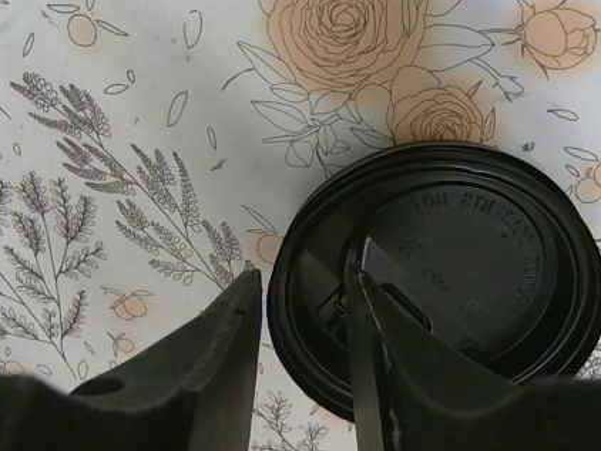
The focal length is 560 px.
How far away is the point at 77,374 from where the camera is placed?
0.232 m

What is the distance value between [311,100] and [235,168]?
0.109 feet

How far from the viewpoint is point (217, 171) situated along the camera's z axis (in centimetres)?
17.9

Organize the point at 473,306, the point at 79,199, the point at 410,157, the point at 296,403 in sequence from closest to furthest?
1. the point at 410,157
2. the point at 473,306
3. the point at 79,199
4. the point at 296,403

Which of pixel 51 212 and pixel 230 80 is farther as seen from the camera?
pixel 51 212

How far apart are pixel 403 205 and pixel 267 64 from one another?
5.6cm

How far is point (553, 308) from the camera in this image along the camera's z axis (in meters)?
0.163

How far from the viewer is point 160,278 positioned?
202mm

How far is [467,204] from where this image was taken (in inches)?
6.00

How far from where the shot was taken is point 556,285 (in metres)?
0.161

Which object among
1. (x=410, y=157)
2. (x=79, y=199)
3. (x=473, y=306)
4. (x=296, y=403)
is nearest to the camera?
(x=410, y=157)

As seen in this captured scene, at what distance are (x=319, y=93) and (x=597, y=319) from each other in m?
0.102

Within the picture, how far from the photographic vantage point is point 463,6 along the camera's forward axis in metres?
0.145

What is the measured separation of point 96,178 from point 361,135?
89 mm

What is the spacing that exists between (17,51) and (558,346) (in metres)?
0.184

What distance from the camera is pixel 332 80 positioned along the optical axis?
16.0 centimetres

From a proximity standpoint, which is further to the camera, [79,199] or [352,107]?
[79,199]

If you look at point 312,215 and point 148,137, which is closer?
point 312,215

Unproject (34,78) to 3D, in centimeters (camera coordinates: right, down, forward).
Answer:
(-8.2, -4.5, 17.2)

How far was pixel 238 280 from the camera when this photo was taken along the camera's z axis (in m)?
0.136

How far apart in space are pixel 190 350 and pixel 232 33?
99 millimetres

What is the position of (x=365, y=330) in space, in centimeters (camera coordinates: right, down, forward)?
(1.2, 1.9, 10.2)

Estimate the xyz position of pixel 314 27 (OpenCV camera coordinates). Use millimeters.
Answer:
(4, -55, 153)
